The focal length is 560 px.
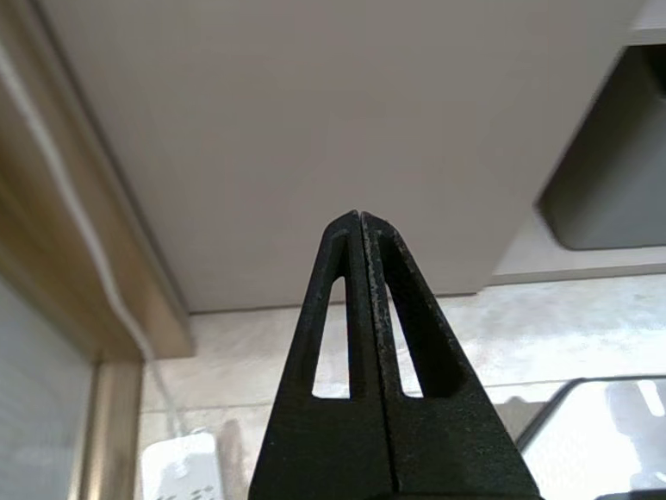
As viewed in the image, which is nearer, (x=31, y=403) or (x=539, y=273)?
(x=31, y=403)

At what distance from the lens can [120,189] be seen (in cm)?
51.9

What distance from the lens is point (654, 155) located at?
0.60m

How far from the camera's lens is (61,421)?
0.58m

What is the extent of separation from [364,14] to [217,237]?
0.31 meters

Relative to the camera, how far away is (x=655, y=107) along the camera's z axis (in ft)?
1.83

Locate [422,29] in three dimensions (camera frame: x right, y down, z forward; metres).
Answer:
(0.062, -0.154, 0.396)

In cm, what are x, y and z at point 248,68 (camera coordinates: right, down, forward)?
(-6.3, -13.4, 41.3)

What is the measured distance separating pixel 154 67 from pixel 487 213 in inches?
14.42

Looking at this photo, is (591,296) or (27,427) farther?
(591,296)

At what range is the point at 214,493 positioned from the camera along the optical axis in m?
0.65

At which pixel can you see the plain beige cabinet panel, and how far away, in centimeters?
(311, 90), 43.8 centimeters

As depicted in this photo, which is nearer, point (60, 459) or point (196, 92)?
point (196, 92)

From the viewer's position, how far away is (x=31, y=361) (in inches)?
20.23

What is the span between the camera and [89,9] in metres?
0.36

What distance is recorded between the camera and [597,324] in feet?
2.58

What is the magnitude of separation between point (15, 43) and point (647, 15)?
1.469ft

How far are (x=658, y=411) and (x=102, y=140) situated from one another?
1.737 ft
